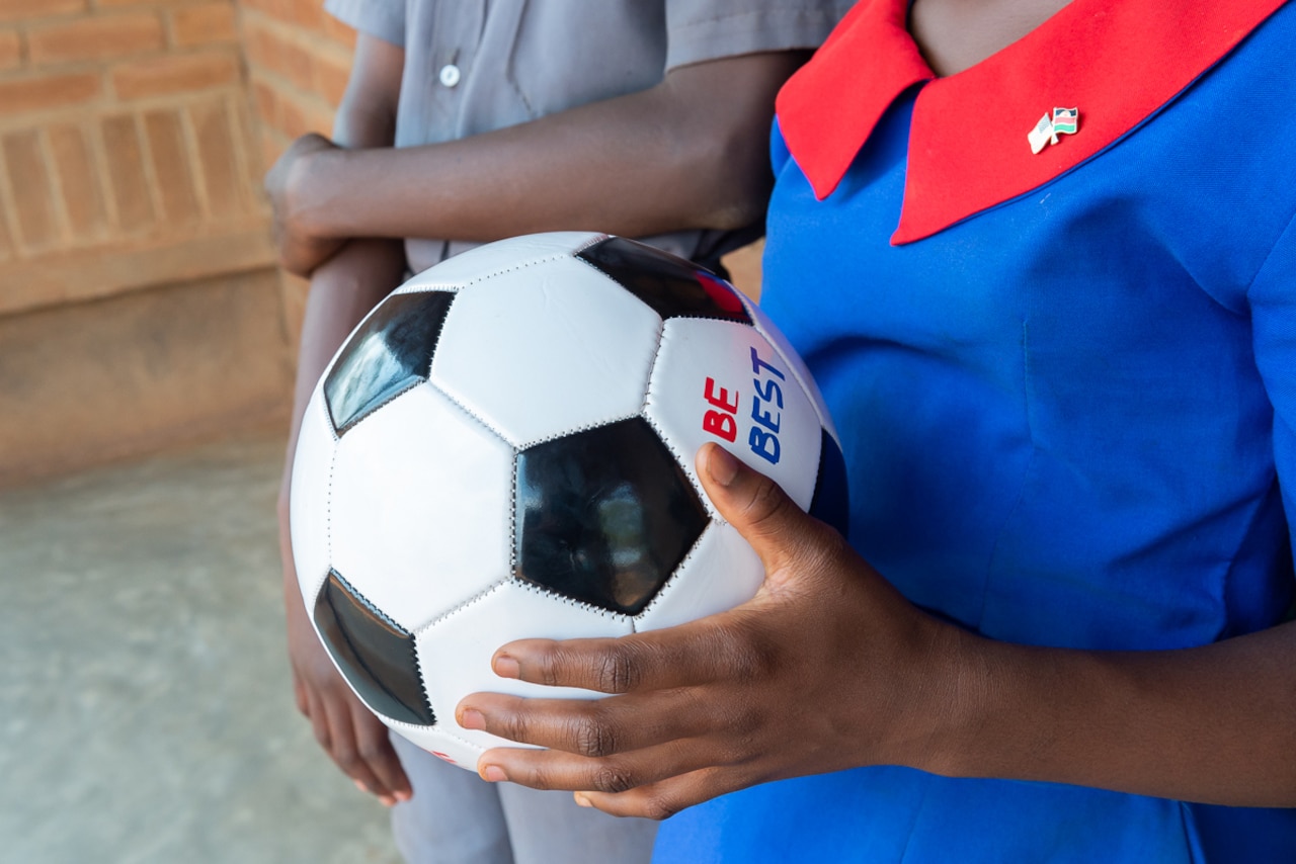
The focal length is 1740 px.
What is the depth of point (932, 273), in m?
0.713
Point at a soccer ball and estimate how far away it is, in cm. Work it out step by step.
Position in the image: (536, 466)
Endpoints: (310, 614), (764, 319)
Apparent size = sqrt((764 - 310)**2 + (614 - 319)**2) = 541 px
Physical size ~ 21.0 cm
Distance from the camera = focal length * physical size / apparent size = 1740 * 21.0 / 541 = 67.5 cm
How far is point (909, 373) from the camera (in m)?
0.767
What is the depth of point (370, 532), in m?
0.675
